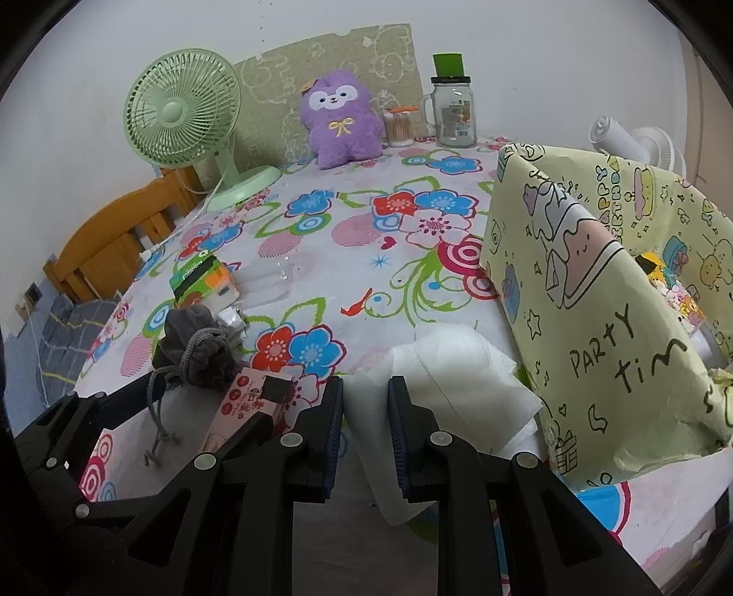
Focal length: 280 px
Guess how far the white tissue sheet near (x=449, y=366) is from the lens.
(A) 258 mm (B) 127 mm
B
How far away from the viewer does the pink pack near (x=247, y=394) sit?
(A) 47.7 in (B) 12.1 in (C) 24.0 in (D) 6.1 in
D
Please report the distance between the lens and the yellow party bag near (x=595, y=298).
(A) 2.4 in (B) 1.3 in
A
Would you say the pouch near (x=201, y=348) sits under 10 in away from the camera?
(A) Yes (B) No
A
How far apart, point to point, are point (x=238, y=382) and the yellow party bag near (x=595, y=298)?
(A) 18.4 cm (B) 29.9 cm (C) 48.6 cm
A
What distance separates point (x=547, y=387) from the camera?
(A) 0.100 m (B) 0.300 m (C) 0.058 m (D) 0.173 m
A
